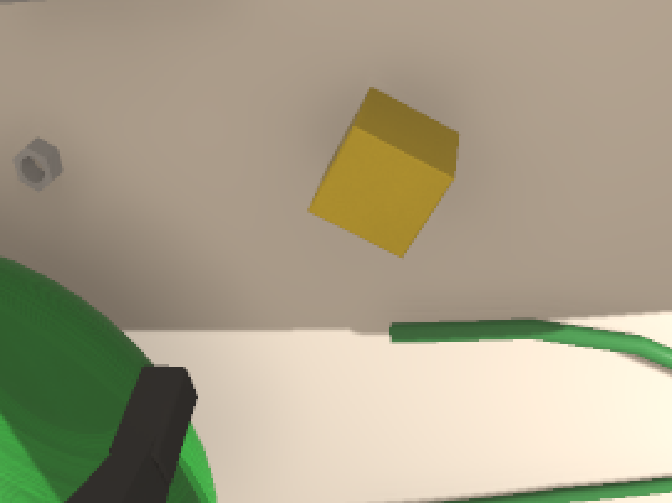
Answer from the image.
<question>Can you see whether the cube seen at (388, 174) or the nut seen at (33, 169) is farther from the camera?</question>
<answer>nut</answer>
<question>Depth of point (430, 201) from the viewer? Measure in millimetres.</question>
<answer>148</answer>
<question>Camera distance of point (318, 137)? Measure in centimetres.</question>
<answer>17.2</answer>
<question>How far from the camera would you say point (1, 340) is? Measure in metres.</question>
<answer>0.240</answer>
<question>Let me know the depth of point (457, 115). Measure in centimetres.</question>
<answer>16.1</answer>
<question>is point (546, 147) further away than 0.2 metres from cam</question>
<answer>no</answer>
